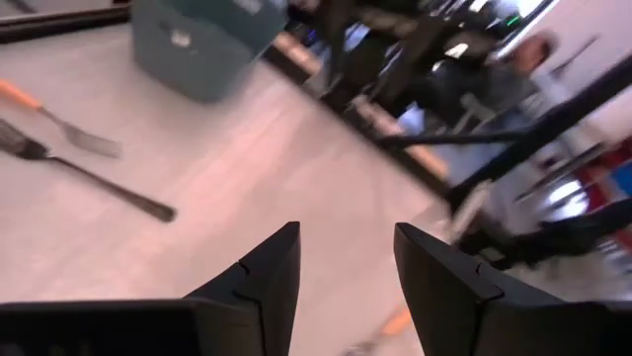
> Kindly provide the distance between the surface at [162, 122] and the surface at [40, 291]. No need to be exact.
0.26 m
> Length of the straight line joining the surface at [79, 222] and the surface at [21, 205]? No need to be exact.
0.05 m
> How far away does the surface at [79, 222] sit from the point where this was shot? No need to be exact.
0.32 m
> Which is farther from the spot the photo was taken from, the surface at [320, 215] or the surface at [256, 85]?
the surface at [256, 85]
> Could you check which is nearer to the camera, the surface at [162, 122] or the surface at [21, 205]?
the surface at [21, 205]
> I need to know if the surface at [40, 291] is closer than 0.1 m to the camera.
nope
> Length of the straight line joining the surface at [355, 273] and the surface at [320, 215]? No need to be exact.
0.11 m
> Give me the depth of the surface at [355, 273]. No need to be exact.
0.50 m
